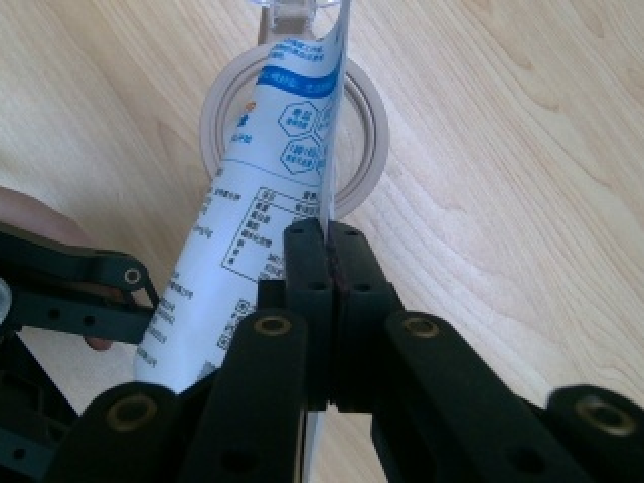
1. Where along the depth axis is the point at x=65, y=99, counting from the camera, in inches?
9.7in
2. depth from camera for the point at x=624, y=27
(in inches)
12.5in
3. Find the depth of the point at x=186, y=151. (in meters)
0.259m
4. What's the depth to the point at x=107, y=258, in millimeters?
132mm
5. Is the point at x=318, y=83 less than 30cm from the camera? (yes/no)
yes
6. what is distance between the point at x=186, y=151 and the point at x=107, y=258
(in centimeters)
14.1cm
